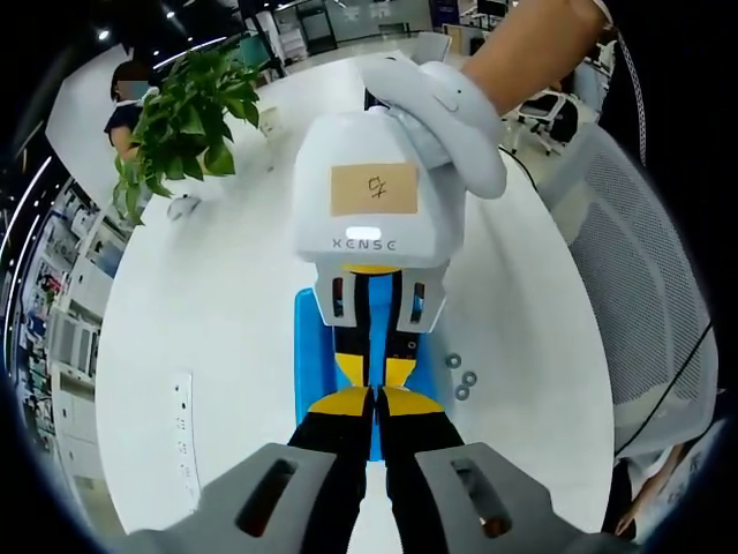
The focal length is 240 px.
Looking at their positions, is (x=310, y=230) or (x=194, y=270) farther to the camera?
(x=194, y=270)

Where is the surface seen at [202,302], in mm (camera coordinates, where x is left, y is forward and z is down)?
(283, 329, 42)

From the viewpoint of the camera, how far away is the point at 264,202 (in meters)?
0.409

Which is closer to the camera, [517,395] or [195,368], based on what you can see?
[517,395]

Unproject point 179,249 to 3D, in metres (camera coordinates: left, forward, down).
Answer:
(0.433, 0.413, -0.061)

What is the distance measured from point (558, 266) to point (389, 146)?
305mm

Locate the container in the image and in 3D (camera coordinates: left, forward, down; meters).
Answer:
(306, 347), at (0.066, 0.226, 0.069)

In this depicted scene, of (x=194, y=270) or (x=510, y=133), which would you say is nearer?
(x=194, y=270)

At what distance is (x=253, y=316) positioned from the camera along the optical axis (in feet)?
0.983

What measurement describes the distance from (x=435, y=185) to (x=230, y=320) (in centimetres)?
33.7

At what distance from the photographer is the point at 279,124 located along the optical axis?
0.519 meters

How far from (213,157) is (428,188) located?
448 millimetres

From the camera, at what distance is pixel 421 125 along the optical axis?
6.4 cm

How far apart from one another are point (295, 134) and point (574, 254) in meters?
0.666

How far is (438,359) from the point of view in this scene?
0.776ft

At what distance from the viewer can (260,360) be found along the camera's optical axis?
0.269 metres

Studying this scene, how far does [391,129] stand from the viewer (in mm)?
65

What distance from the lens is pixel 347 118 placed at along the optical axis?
68mm
